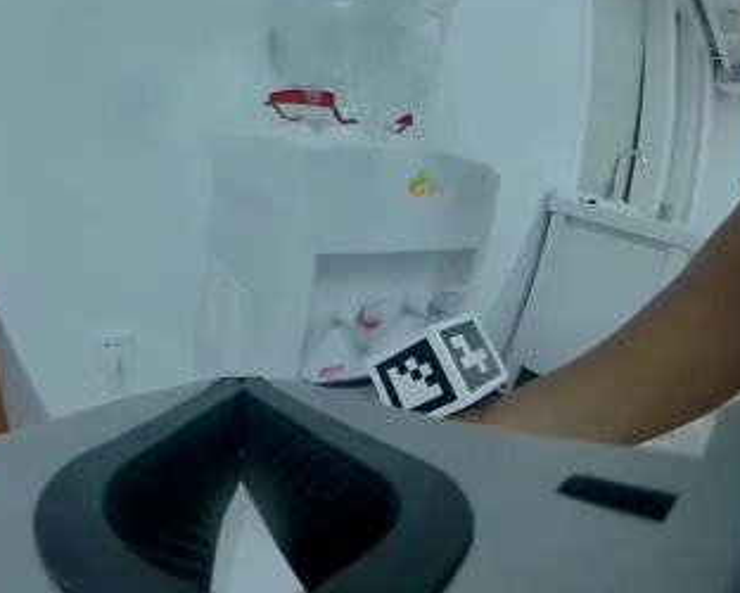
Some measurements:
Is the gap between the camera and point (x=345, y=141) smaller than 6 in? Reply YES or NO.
NO.
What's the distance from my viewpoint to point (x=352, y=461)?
Roughly 7.7 cm.
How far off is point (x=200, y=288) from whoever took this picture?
It's roughly 63.7 cm from the lens.
